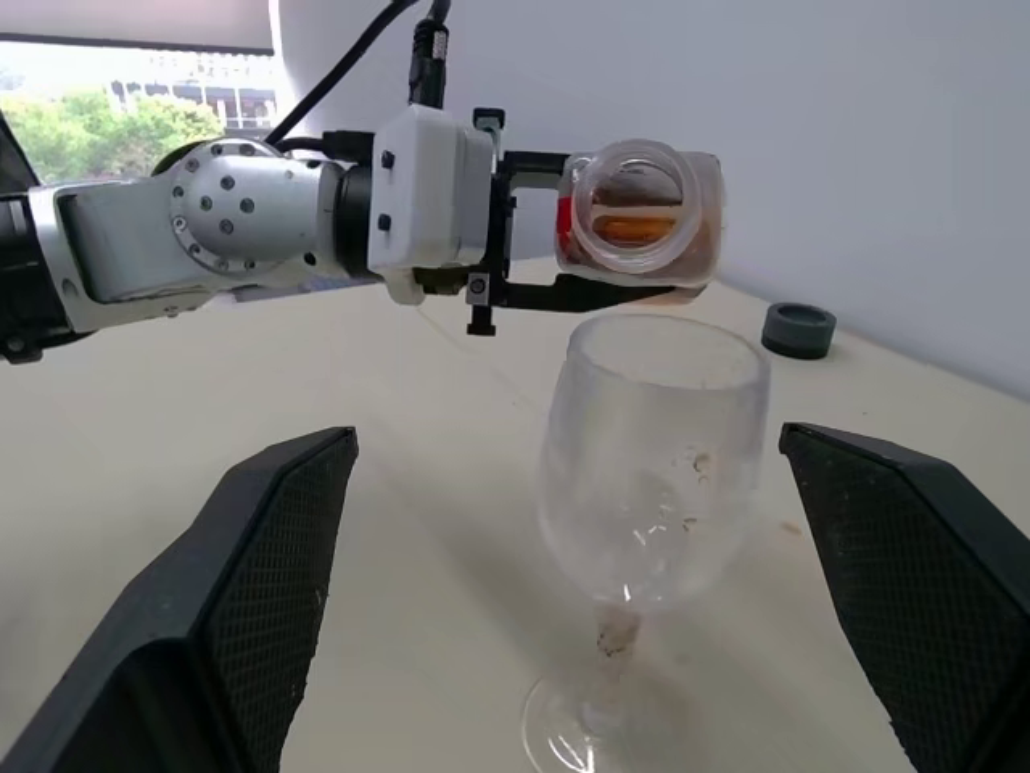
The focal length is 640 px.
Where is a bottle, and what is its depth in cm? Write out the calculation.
Position in the image: (638, 202)
Endpoints: (559, 207), (723, 218)
Apparent span = √((723 - 559)² + (218 - 207)²) = 164 px
True span ≈ 5.2 cm
Distance from the camera = focal length · true span / apparent span = 640 · 5.2 / 164 = 20.3 cm
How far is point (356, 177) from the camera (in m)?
0.251
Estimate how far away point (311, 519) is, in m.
0.081
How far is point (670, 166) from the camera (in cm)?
19.6
